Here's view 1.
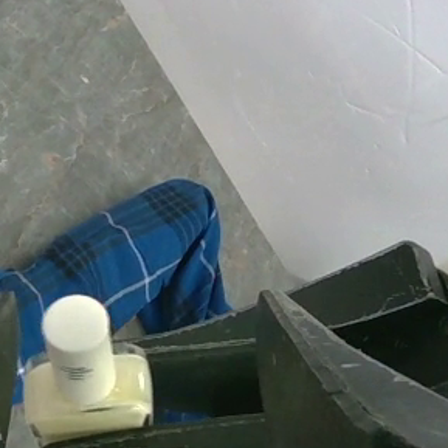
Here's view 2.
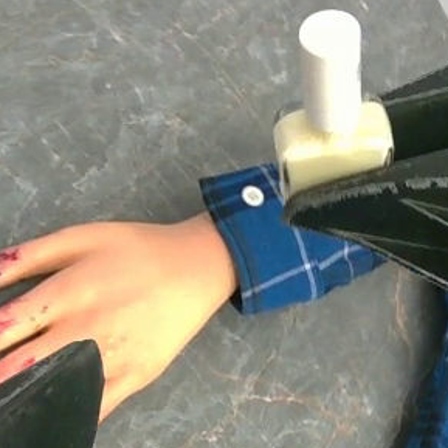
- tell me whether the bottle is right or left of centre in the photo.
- right
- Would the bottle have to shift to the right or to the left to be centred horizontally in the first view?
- right
